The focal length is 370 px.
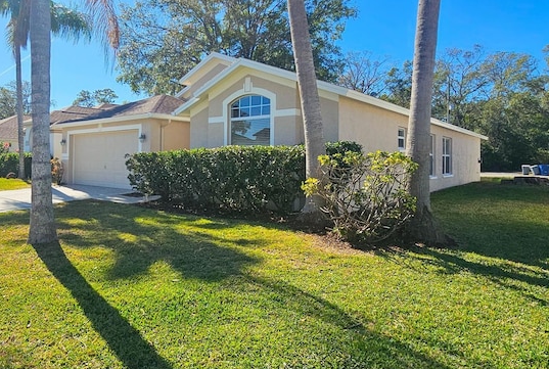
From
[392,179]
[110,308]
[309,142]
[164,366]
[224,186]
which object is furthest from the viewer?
[224,186]

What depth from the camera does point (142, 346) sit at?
316 centimetres

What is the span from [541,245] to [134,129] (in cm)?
1461

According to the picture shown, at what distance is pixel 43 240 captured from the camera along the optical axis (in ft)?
21.4

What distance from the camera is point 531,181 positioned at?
19365 millimetres

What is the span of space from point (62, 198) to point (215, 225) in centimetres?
762

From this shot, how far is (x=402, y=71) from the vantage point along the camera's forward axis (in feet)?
127

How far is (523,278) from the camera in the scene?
489 cm

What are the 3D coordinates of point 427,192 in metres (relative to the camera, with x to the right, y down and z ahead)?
(2.84, 0.15, 6.78)

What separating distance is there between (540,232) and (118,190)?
14.6 m

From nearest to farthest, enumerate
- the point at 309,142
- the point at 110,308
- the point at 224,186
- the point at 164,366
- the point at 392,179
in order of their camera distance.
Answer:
1. the point at 164,366
2. the point at 110,308
3. the point at 392,179
4. the point at 309,142
5. the point at 224,186

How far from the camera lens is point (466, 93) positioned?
1614 inches

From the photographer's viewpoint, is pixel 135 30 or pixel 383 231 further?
pixel 135 30

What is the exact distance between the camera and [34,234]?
6.51 m

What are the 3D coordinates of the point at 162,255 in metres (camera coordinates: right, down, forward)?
(-1.84, 1.15, 5.94)

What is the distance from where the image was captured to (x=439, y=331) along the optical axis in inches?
134

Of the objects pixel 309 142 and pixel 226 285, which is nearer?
pixel 226 285

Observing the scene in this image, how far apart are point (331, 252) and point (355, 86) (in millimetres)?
35810

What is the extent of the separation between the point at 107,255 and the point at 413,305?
467 centimetres

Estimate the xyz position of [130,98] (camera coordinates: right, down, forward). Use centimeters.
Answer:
(-1139, -678, 2876)

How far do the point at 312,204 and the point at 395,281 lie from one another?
3.37m

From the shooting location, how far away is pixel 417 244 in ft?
21.8

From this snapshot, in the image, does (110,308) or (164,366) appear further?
(110,308)
